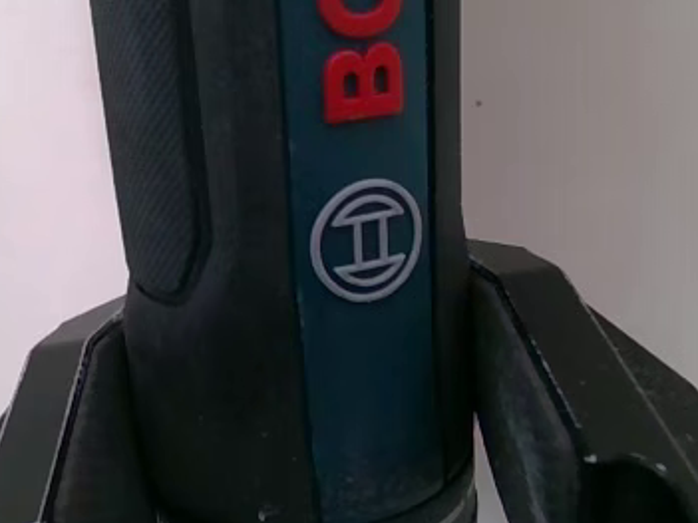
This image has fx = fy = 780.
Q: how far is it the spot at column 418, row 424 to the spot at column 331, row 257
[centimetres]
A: 2.1 cm.
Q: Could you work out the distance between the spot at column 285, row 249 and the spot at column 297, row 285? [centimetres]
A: 0.3 cm.
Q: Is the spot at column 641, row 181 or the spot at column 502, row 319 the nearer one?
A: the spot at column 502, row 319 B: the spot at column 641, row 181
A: A
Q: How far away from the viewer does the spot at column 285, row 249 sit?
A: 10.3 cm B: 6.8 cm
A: B
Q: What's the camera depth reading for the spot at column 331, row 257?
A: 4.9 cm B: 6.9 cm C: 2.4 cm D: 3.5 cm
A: B
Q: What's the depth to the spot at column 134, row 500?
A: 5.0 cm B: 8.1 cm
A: B
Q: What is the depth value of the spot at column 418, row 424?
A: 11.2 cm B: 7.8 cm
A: B
